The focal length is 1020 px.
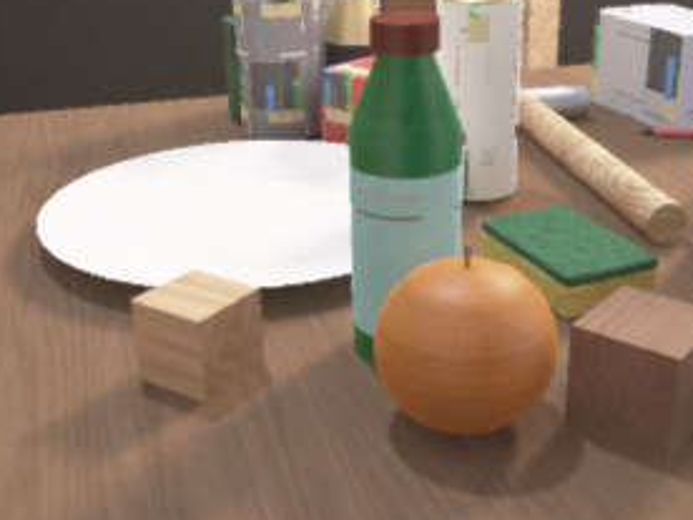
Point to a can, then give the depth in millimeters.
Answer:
(483, 81), 623 millimeters

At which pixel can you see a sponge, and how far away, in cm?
(568, 257), 52.1 cm

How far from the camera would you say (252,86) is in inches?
30.36

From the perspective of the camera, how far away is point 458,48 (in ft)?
2.04

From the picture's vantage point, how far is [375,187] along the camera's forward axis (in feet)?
1.43

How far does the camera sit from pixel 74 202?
0.64m

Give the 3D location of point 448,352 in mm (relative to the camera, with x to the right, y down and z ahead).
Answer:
(38, 35, 382)

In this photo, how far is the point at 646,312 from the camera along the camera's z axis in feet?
1.36

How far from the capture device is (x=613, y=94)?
0.85 meters

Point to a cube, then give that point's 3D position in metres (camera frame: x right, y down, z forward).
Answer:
[199,332], at (-0.062, 0.031, 0.434)

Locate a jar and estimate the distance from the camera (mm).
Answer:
(277, 51), 754 mm

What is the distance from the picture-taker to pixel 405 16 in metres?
0.43

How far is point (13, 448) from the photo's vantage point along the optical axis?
421mm

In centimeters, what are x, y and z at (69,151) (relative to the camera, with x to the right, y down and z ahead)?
(-21.0, -8.2, 78.6)
